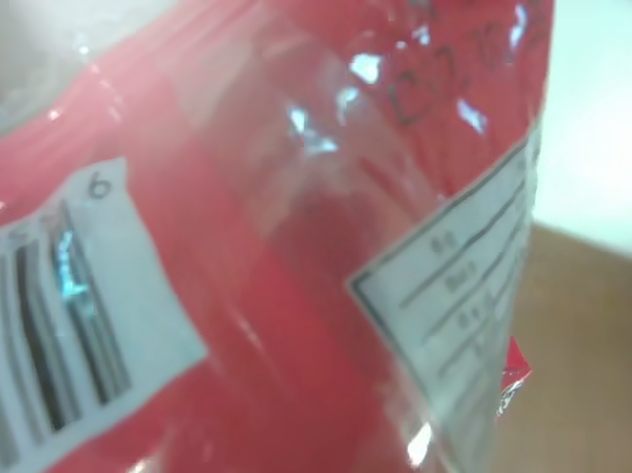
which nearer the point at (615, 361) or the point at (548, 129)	the point at (548, 129)
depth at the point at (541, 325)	27 in
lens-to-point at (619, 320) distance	30 in
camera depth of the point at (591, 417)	26 in
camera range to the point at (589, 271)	30 in
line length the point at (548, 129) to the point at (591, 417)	19 in
